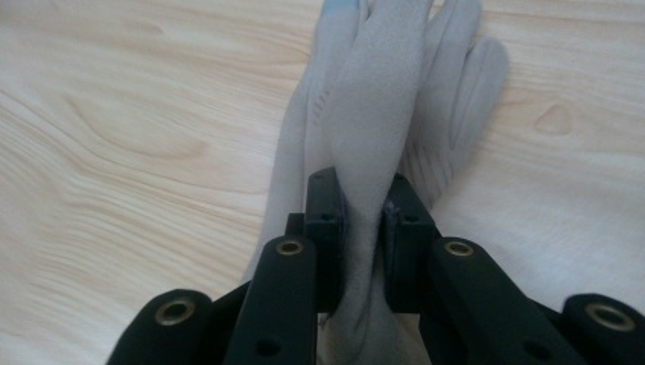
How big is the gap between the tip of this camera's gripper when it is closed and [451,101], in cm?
5.0

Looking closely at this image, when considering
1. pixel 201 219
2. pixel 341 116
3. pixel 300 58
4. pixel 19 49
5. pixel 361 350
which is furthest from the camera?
pixel 19 49

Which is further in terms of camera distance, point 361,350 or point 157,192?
point 157,192

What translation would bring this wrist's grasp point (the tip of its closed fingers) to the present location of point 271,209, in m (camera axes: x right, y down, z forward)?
(-0.027, 0.003, 0.008)

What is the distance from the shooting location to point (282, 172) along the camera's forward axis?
124 millimetres

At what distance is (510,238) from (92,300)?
15.3cm

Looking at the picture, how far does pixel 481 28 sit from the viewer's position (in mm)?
147

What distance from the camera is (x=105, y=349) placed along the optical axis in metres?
0.116

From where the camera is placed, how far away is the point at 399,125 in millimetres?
95

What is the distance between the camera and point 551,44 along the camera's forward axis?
0.457 feet

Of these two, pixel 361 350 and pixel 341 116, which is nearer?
pixel 361 350

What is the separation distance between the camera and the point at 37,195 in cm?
15.2

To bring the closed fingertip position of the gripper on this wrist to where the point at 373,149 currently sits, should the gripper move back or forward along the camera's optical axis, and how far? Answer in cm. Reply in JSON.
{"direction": "back", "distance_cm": 1.8}

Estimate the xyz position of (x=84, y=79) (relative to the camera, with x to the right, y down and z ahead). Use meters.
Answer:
(-0.132, -0.057, 0.182)

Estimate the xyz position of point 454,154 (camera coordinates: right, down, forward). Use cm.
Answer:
(4.2, -0.9, 10.4)

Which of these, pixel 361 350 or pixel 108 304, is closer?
pixel 361 350

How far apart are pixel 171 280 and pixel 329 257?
0.076 meters

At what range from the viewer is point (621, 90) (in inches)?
4.91

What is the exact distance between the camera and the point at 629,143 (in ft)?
0.379

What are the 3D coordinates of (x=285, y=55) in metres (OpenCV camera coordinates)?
(-0.018, -0.063, 0.163)

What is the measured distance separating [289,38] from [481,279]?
0.485 feet

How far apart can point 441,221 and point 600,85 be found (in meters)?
0.085

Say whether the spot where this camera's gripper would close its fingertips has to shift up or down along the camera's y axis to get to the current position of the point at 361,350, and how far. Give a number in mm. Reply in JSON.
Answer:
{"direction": "down", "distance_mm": 35}

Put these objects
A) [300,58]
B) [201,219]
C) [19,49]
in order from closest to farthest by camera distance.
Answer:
[201,219] → [300,58] → [19,49]

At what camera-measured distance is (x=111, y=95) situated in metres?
0.173

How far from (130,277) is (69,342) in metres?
0.029

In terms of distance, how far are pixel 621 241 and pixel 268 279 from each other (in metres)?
0.111
